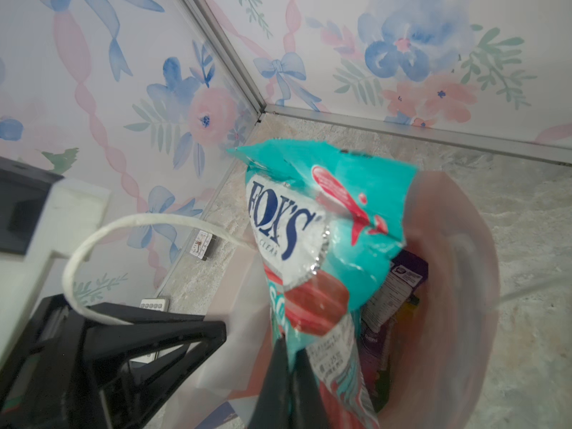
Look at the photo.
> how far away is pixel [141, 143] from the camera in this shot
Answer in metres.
0.500 metres
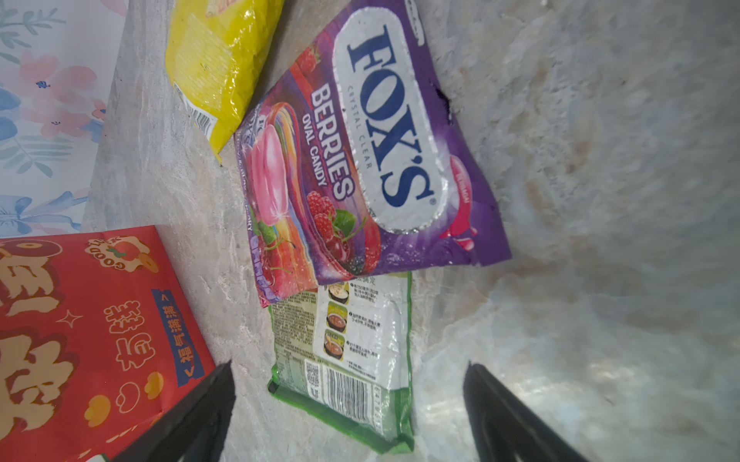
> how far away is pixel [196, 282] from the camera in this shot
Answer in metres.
0.290 metres
